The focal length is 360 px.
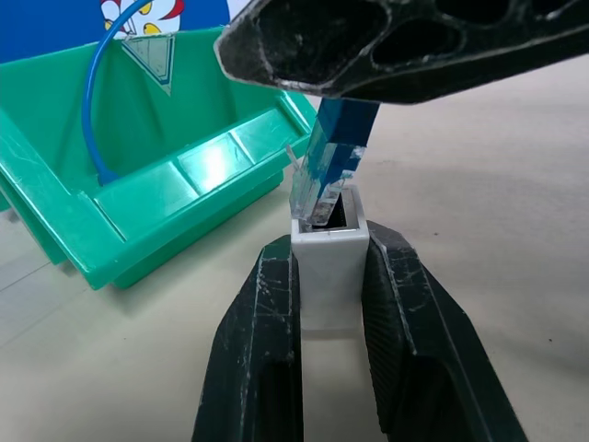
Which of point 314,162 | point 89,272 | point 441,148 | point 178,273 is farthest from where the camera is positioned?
point 441,148

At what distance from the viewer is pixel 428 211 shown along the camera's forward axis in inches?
6.02

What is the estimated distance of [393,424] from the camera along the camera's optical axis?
6.5cm

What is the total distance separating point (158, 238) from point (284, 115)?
77mm

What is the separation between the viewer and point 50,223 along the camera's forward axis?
0.11 m

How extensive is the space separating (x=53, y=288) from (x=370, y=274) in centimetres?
13.6

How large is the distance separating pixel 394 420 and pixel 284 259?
0.120ft

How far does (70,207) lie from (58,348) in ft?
0.16

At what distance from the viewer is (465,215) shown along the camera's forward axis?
148 mm

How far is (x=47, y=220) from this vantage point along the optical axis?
109mm

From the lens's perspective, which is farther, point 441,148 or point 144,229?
point 441,148

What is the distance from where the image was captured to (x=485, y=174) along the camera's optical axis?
0.556 ft

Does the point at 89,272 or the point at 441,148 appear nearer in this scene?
the point at 89,272

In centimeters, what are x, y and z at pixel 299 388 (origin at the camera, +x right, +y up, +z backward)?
(0.1, -2.8, -6.1)

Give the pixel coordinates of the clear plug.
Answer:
(322, 189)

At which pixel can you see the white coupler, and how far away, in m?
(329, 262), 0.084 m

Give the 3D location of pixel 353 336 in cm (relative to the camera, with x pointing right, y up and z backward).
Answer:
(1.6, -3.1, -9.9)

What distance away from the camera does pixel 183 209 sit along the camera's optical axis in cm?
12.8

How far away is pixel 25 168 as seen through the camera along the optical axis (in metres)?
0.11
